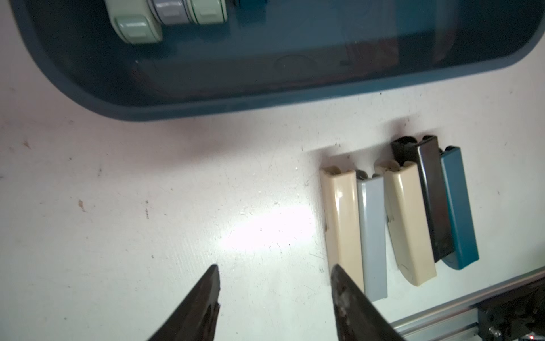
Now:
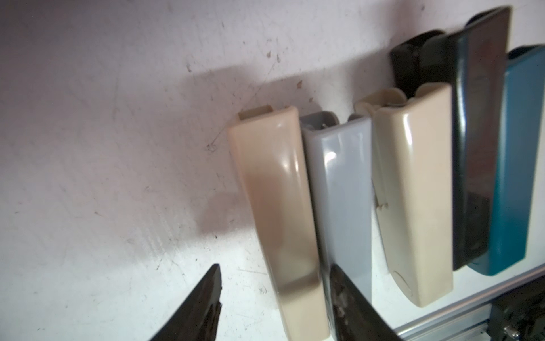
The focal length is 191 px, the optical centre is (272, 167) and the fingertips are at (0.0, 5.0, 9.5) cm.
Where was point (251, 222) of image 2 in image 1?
[320, 226]
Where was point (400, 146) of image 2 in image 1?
[397, 190]
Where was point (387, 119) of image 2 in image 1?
[390, 176]
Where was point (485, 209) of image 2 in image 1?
[445, 225]
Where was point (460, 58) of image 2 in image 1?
[419, 154]
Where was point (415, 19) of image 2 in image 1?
[402, 129]
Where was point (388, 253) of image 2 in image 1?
[396, 252]
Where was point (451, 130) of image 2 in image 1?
[421, 184]
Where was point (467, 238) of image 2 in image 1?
[439, 240]
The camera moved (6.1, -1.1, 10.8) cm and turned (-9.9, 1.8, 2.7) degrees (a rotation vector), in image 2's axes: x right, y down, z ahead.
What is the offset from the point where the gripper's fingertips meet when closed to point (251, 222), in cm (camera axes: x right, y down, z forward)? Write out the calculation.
Same point in image 1: (320, 226)
Lens distortion: small
Corrected for the turn = (320, 226) rotated by (9.9, -1.8, -2.7) degrees = (314, 189)
Parallax in x = 314 - 251 = 63 px
Pixels from centre = 314 - 272 = 42 px
Depth = (focal length · move right - pixels from centre · move ahead) / parallax = (191 · 6.1 - 42 · 10.8) / 63 = (1165.1 - 453.6) / 63 = 711.5 / 63 = 11.3 cm
Right of the camera ≈ -1.3 cm
Down from the camera ≈ 3.1 cm
From the fingertips = (right, down, depth) - fingertips = (-1.3, 3.1, 11.3) - (0.0, 5.0, 9.5) = (-1.3, -1.9, 1.8) cm
Would the fingertips close on that exact spot? no
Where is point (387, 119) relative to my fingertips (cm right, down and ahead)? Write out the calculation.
Same point in image 1: (390, 176)
Lens distortion: small, but non-square pixels can throw off triangulation
Estimated depth ≈ 8.2 cm
Right of the camera = (x - centre x) · depth / focal length = (387 - 272) · 8.2 / 191 = 4.9 cm
Down from the camera = (y - centre y) · depth / focal length = (119 - 167) · 8.2 / 191 = -2.1 cm
From the fingertips = (right, down, depth) - fingertips = (4.9, -2.1, 8.2) - (0.0, 5.0, 9.5) = (4.9, -7.1, -1.3) cm
Would the fingertips close on that exact spot? no
